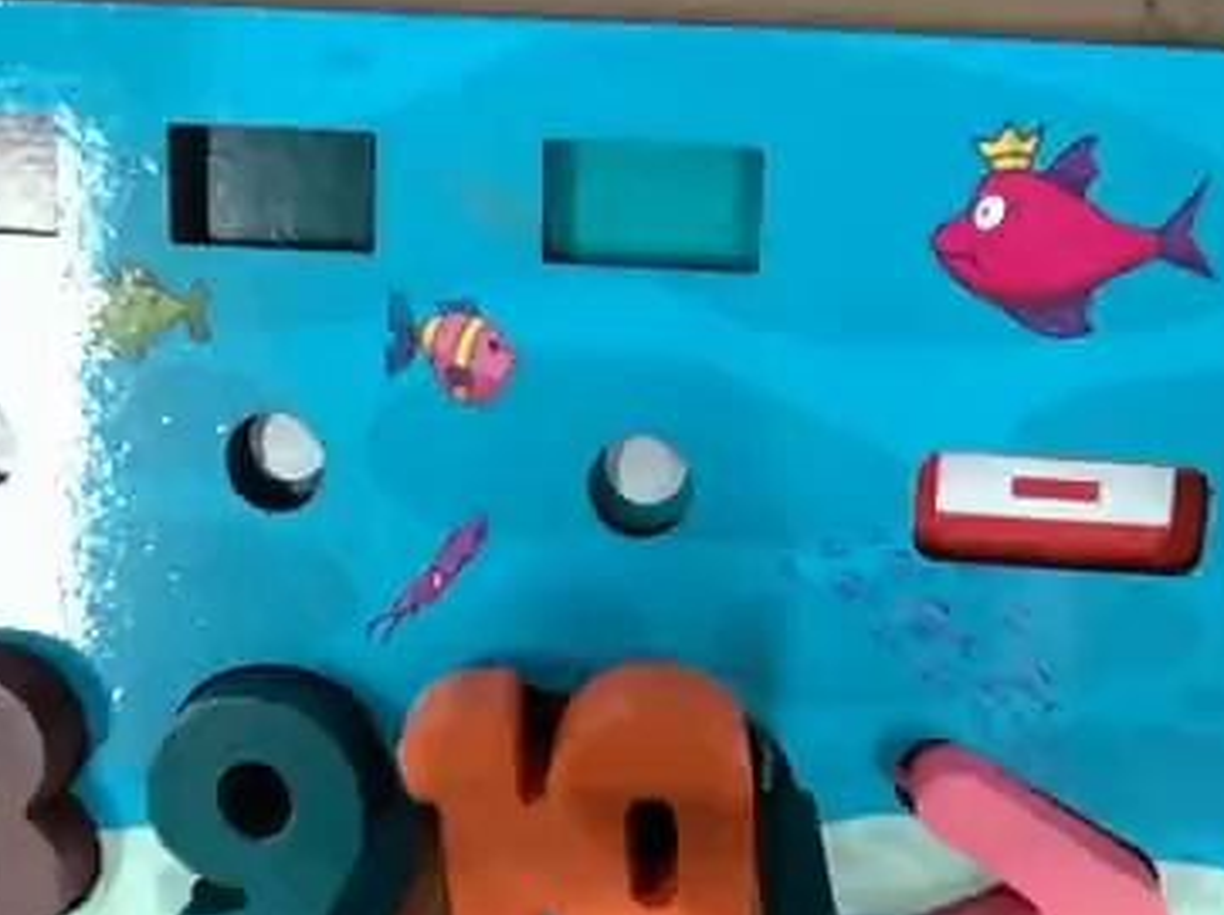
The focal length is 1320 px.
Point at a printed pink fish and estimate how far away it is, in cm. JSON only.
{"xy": [469, 354], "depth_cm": 15.5}
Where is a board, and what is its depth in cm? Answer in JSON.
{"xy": [886, 384], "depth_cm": 15.2}
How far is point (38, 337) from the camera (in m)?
0.16
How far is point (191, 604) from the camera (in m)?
0.16
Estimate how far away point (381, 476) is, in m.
0.16
